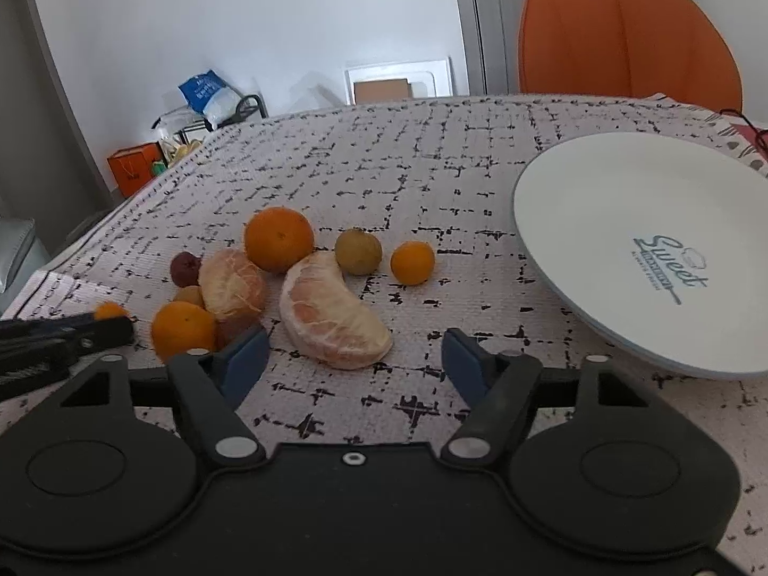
**After releasing the tiny orange fruit at (182, 325), which way in the camera image should the wrist move to get to the peeled pomelo segment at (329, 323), right or left?
a) right
b) left**
a

**After img = np.flipud(img), which side of the tiny orange fruit at (182, 325) is the peeled pomelo segment on, left or right?
a) left
b) right**
b

